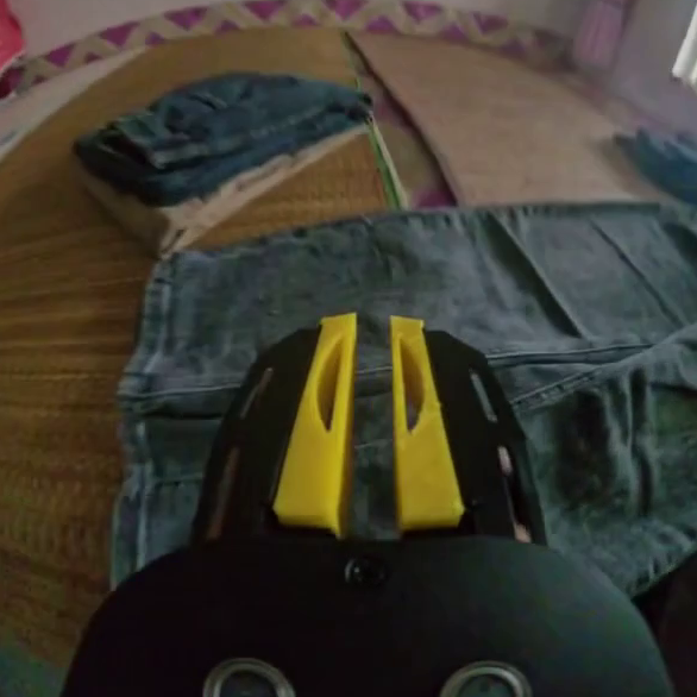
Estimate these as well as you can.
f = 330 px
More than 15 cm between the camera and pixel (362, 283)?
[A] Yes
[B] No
[A] Yes
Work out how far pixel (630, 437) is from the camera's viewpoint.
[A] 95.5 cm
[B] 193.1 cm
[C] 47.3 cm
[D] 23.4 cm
[D] 23.4 cm
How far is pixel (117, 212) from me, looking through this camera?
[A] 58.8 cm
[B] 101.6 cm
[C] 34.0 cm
[C] 34.0 cm
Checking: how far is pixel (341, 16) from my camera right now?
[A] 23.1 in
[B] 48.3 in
[B] 48.3 in
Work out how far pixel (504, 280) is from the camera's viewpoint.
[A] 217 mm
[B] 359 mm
[B] 359 mm
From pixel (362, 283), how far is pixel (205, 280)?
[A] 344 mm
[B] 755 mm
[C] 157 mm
[C] 157 mm
